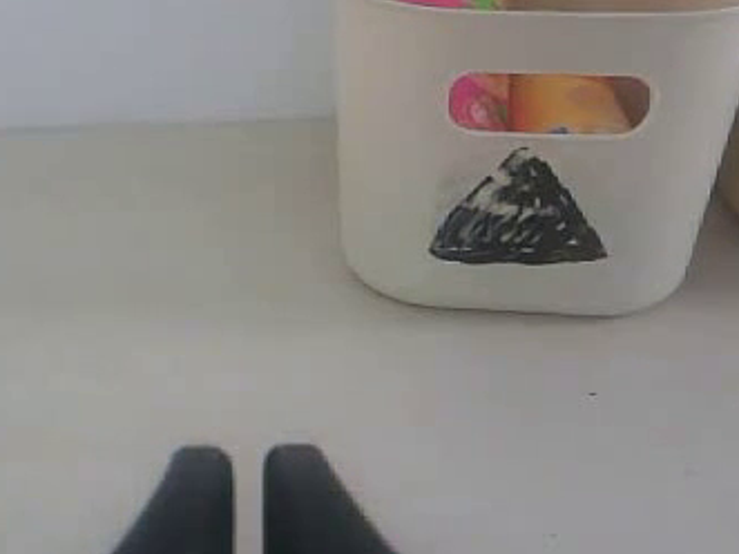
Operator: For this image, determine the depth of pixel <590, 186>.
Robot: 46.3 cm, roughly.
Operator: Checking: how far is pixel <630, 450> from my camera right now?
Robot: Maybe 43.6 cm.
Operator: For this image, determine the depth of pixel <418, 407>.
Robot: About 45.3 cm.
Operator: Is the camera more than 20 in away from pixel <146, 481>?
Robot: Nope.
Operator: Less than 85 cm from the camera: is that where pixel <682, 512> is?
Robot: Yep.
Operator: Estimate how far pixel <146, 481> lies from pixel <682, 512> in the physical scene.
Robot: 19.4 cm
